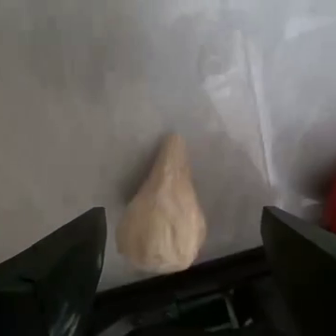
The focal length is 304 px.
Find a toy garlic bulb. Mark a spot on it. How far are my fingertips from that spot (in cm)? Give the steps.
Where the fingertips would meet: pixel (186, 220), depth: about 10.9 cm
Toy garlic bulb: pixel (161, 217), depth: about 14.4 cm
Forward = object depth - fingertip depth = 14.4 - 10.9 = 3.5 cm
Right of the fingertips: about -0.8 cm
Down from the fingertips: about 0.4 cm
Distance = sqrt(forward^2 + right^2 + down^2) = sqrt(3.5^2 + (-0.8)^2 + 0.4^2) = 3.6 cm
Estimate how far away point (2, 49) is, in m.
0.129
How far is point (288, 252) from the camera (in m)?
0.087
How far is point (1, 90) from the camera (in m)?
0.139
